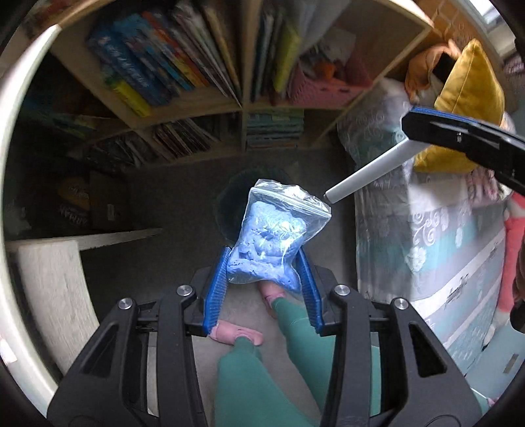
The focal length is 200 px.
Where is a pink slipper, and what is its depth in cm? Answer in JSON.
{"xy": [270, 291], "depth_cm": 73.6}
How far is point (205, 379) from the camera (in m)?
0.70
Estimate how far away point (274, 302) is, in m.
0.72
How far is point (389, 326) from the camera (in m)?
0.06
